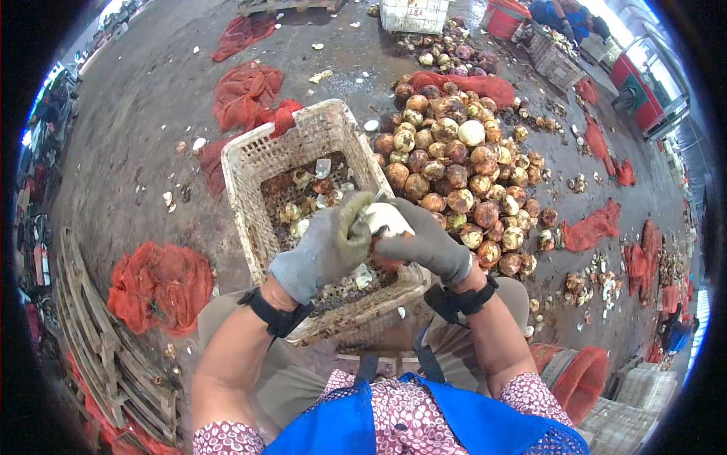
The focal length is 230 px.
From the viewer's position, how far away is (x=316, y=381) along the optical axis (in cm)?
33.6

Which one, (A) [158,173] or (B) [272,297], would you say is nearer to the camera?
(B) [272,297]

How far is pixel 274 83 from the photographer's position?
84.5 centimetres

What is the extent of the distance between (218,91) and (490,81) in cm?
131.3

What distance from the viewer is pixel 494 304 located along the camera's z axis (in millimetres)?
273

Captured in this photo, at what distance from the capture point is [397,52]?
0.903m

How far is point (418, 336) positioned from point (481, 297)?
1.524 feet

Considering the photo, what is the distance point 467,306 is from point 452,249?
0.296ft

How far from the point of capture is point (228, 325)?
218mm

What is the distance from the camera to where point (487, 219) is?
2.228ft

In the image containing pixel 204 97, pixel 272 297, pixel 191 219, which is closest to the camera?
pixel 272 297

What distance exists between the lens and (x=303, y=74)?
88.3 centimetres

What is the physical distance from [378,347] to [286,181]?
643 millimetres

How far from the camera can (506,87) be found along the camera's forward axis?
2.717 ft

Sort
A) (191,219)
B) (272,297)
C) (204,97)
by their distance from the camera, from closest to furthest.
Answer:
(272,297) < (191,219) < (204,97)

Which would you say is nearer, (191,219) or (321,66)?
(191,219)

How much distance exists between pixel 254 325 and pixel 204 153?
83.8 centimetres

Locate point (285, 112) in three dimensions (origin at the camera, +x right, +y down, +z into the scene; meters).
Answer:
(-0.204, -0.289, 0.513)

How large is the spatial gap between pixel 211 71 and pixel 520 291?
1.637 metres

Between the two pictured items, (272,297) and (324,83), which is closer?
(272,297)

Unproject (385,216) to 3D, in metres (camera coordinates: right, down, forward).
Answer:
(0.024, -0.013, 0.295)

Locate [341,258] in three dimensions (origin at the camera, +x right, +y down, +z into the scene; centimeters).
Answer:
(-2.7, 3.4, 25.2)

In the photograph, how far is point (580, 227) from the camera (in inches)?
30.69
